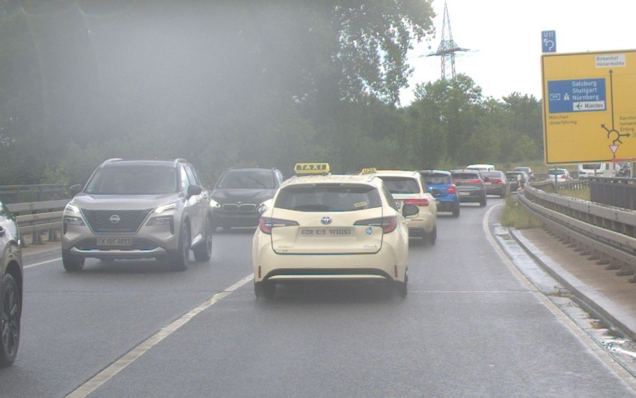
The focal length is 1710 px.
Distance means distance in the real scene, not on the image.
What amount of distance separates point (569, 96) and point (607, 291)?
4976 cm

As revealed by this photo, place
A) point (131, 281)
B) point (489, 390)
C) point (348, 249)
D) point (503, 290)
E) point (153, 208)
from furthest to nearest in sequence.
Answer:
point (153, 208)
point (131, 281)
point (503, 290)
point (348, 249)
point (489, 390)

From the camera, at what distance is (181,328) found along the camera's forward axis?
16054 millimetres

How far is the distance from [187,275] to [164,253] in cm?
153

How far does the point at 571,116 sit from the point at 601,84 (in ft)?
5.68

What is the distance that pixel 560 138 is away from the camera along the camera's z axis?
68822 mm

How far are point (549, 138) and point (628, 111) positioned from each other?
331cm

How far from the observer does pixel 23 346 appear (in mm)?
13801

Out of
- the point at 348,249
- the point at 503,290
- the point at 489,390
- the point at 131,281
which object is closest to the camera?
the point at 489,390

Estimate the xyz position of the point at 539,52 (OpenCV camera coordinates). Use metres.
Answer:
(8.92, -5.87, 68.72)

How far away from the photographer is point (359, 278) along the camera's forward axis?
1851 centimetres

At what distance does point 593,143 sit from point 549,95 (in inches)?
104

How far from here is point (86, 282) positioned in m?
23.0

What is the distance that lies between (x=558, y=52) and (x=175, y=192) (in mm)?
44034

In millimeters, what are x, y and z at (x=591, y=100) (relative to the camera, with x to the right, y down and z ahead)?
(11005, -3904, 68519)

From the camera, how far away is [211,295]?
20413 mm

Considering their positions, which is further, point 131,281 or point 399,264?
point 131,281

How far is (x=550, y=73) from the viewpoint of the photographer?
6867 centimetres

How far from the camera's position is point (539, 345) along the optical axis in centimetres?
1444

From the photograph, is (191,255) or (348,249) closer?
(348,249)

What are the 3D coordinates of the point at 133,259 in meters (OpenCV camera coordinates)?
(-2.76, 0.90, 25.61)

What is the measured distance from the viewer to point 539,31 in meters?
68.5
